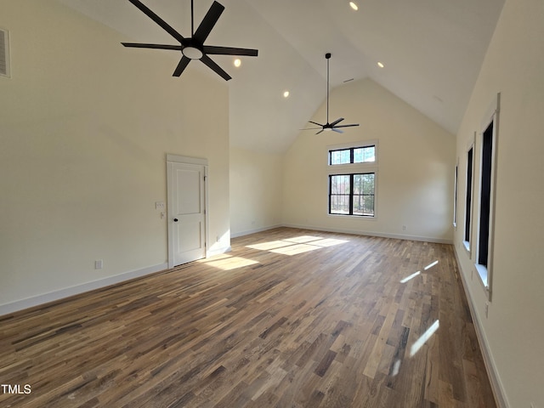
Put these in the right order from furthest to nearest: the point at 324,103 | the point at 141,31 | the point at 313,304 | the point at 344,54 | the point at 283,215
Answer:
the point at 283,215 > the point at 324,103 > the point at 344,54 > the point at 141,31 > the point at 313,304

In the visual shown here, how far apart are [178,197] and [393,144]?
630cm

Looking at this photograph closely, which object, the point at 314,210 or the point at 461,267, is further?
the point at 314,210

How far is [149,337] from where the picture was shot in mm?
2355

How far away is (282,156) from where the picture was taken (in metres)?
9.52

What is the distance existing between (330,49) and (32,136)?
5.86 metres

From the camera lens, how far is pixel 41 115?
294 centimetres

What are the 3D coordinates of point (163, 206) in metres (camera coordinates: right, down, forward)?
(-2.02, 0.06, 4.30)

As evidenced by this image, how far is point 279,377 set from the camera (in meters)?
1.82

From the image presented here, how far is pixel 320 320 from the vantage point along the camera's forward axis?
8.63 ft

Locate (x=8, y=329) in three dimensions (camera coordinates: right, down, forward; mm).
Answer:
(-2827, 1347, 2484)

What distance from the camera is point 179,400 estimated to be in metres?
1.62

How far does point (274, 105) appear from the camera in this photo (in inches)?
269

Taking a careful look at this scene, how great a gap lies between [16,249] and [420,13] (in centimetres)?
541

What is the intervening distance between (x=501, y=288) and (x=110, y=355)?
328 centimetres

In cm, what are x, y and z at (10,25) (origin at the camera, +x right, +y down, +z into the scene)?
(-307, -210, 271)

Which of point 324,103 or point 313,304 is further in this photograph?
point 324,103

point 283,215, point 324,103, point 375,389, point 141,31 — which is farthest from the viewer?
point 283,215

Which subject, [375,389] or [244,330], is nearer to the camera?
[375,389]

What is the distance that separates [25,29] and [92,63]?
0.67 meters

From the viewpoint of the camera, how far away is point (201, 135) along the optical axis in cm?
492

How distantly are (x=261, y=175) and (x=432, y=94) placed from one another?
5490mm

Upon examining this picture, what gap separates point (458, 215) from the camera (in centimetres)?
499
